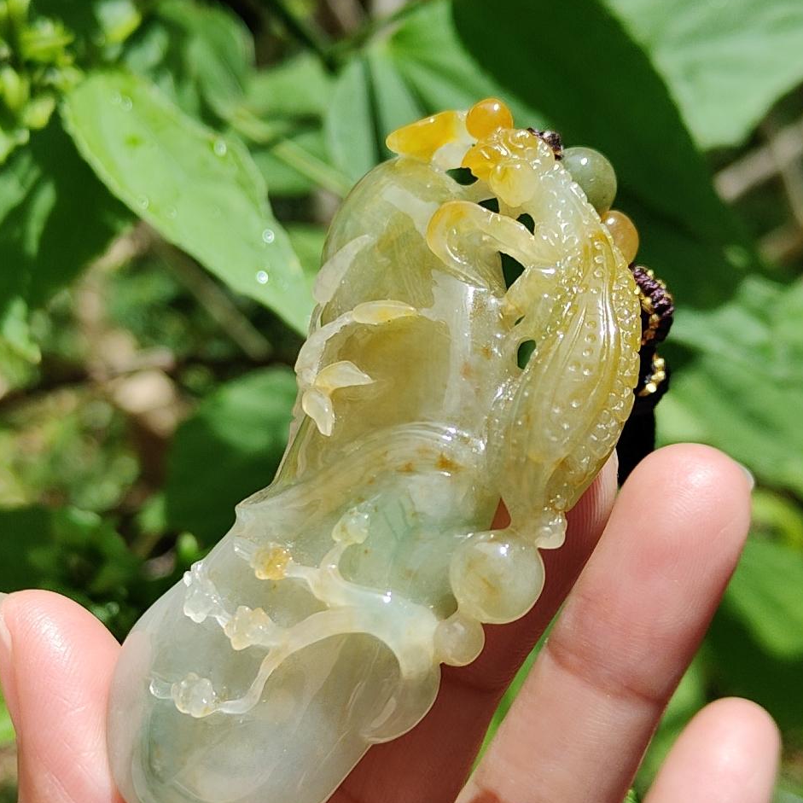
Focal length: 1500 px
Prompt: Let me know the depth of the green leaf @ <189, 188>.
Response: 23.8 centimeters

